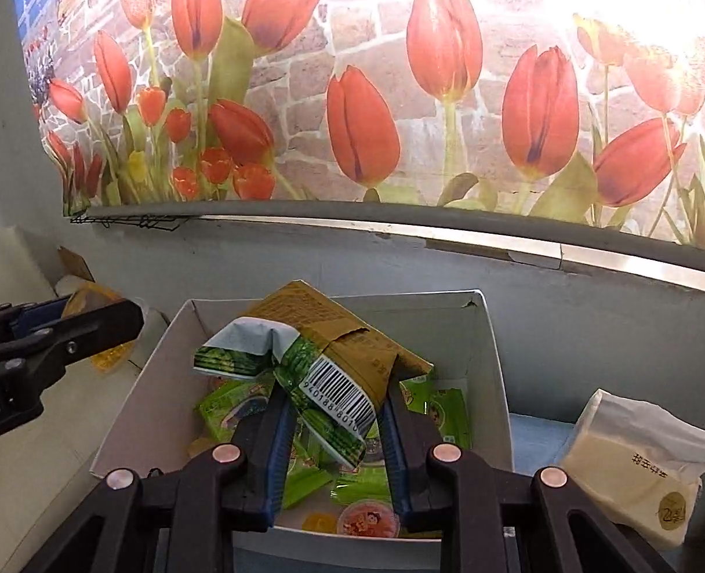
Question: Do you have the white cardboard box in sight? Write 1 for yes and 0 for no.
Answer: 1

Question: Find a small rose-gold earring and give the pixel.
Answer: not in the image

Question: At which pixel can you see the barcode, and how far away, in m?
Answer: (x=334, y=387), 0.099 m

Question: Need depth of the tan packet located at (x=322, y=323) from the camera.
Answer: 0.119 m

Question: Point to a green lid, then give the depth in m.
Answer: green lid not visible

